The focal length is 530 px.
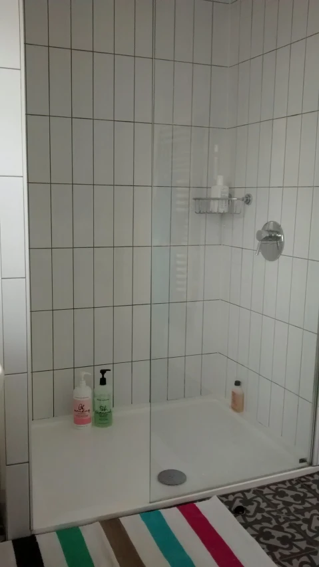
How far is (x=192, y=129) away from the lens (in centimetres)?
232

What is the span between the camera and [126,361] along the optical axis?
2564 mm

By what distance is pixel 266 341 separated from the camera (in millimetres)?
2305

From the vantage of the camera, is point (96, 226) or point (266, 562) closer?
point (266, 562)

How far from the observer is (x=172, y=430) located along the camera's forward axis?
7.14ft

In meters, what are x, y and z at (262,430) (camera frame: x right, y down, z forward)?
(0.45, 0.64, 2.30)

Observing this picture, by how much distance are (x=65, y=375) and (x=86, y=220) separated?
0.72 metres

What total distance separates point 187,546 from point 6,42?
5.08 ft

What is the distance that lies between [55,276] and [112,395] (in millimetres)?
635

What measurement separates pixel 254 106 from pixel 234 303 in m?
0.89

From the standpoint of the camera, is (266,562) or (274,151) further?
(274,151)

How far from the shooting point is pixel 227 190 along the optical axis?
240cm

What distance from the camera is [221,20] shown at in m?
2.42

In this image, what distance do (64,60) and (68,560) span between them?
6.19 ft

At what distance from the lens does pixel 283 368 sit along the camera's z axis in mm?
2229

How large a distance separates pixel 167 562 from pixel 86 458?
70cm

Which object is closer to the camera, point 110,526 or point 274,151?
point 110,526

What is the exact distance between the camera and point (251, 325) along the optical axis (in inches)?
94.0

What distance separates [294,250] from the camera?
6.98 feet

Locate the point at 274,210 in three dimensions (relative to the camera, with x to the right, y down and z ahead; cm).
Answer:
(48, -31, 221)

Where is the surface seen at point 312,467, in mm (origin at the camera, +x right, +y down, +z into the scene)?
(612, 741, 2131)
